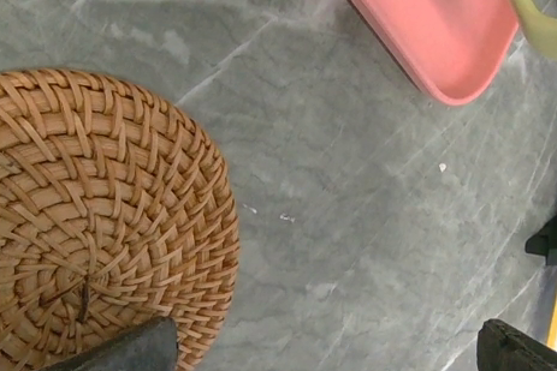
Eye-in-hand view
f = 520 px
Prompt: Please report the left/right offset of the woven coaster located at (24, 241) from the gripper. Round it.
Response: 7cm left

